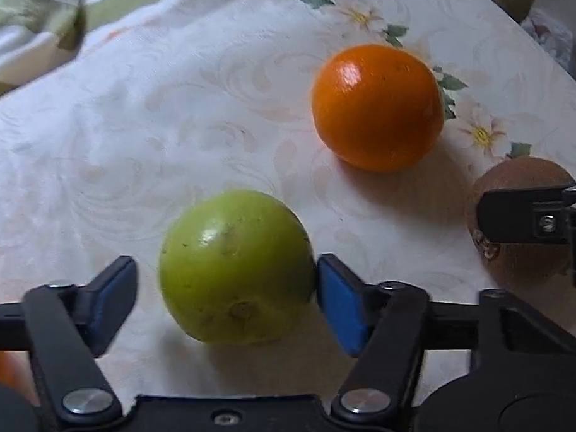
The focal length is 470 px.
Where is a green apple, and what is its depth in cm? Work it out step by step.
Pixel: (235, 257)
Opposite edges: (159, 278), (312, 256)
Size in the image = sqrt((312 - 159)^2 + (278 - 256)^2) = 155 px
Real size ≈ 4.7 cm
Depth = focal length * real size / size in the image = 470 * 4.7 / 155 = 14.3 cm
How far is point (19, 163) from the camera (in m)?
0.201
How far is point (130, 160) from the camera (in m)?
0.202
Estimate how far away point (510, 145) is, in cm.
20.5
